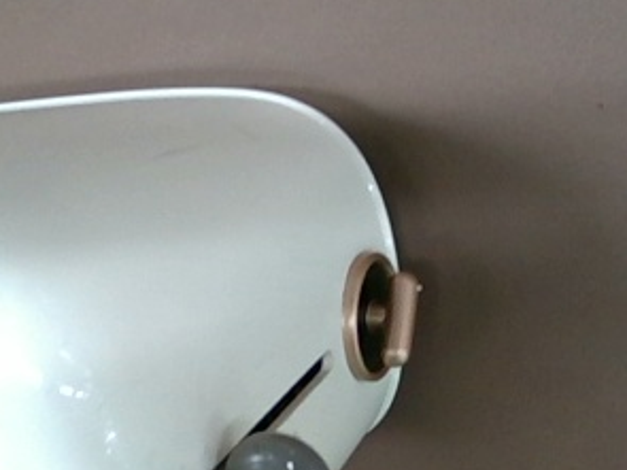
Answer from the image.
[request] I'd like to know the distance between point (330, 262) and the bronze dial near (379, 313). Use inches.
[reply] About 1.0 inches.
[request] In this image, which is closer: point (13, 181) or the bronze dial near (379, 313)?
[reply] Point (13, 181).
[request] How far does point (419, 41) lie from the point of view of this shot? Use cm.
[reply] About 26.0 centimetres.
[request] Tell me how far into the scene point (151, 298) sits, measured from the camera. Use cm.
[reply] About 16.8 centimetres.
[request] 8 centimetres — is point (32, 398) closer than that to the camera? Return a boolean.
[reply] False
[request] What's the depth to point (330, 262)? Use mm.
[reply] About 230 millimetres.
